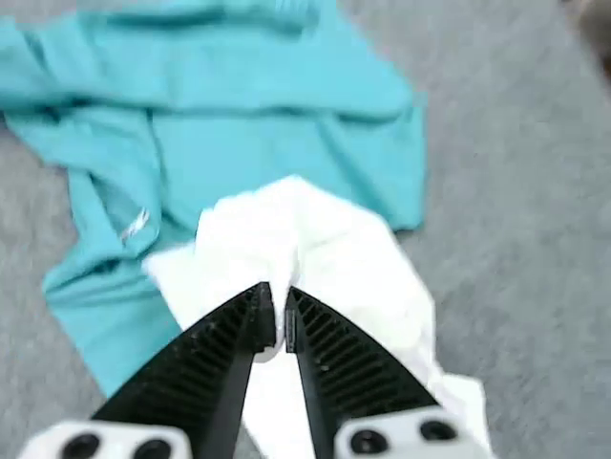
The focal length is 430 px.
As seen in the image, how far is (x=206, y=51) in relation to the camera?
28.7cm

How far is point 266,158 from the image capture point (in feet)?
0.940

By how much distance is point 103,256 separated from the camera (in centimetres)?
26.3

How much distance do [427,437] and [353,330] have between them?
0.037 m

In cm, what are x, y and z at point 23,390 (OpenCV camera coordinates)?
(-16.6, 10.2, 26.7)

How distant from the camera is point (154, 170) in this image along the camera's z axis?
0.275m

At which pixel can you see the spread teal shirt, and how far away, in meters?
[220, 123], 0.286 meters

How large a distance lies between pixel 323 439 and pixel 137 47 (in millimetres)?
275

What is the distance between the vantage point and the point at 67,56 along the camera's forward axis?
0.891ft

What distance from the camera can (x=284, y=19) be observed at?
0.288 metres

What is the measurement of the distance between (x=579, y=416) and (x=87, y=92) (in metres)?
0.411

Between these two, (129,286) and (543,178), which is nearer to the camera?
(129,286)

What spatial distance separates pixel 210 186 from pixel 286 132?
0.203 ft

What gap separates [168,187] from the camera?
0.278 metres

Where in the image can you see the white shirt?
[325,258]

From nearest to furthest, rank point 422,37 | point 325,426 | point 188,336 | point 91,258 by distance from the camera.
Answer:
point 325,426 → point 188,336 → point 91,258 → point 422,37

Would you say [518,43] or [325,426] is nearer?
[325,426]

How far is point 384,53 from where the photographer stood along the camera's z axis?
307 mm

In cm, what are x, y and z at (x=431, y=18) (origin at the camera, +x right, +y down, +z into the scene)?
(10.0, -14.9, 31.6)
